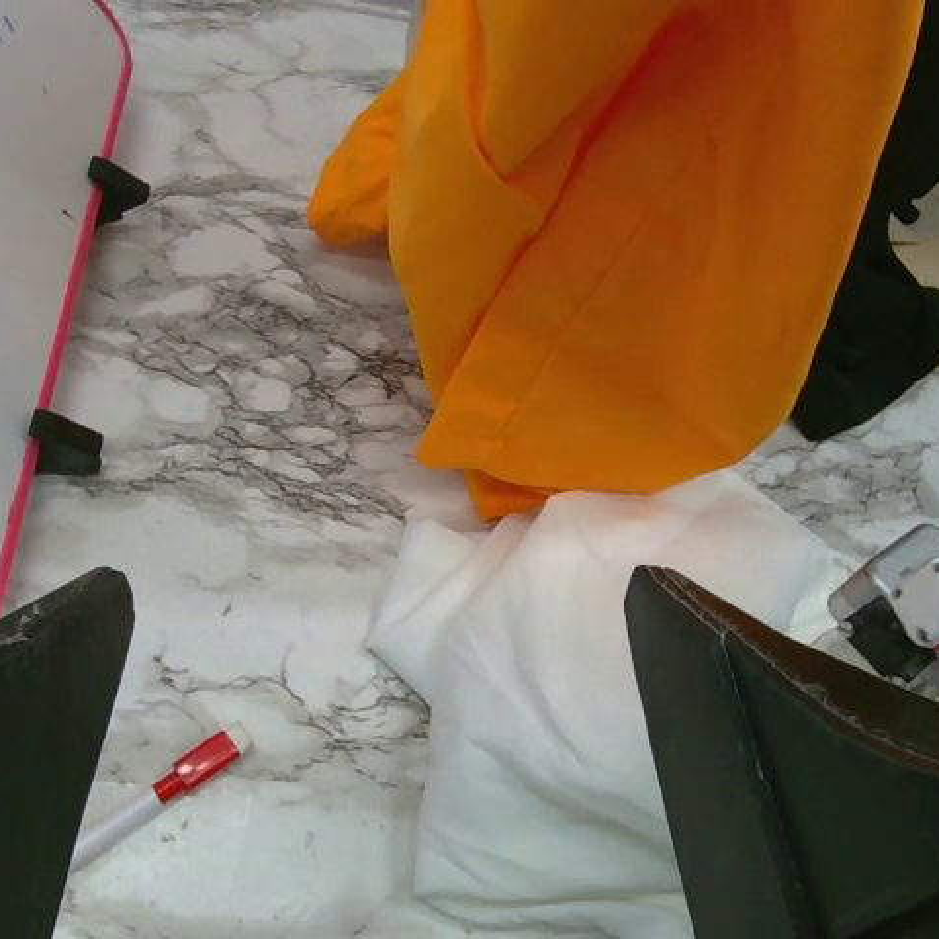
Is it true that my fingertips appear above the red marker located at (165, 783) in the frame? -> Yes.
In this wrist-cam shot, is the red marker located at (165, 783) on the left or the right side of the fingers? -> Left.
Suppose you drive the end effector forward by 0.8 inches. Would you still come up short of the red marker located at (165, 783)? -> Yes.
